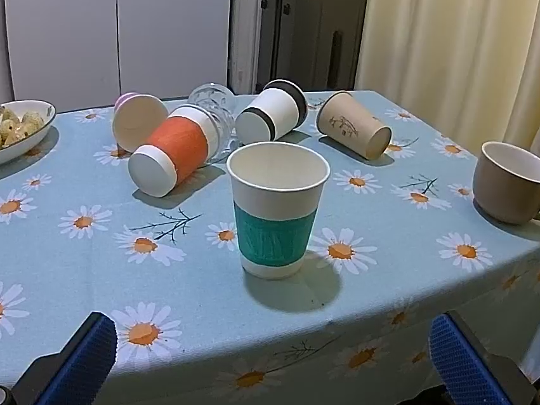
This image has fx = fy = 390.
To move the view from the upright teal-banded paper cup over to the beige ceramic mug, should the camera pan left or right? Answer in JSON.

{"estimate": "right"}

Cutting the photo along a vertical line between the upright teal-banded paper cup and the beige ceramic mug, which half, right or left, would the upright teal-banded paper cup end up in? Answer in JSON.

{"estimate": "left"}

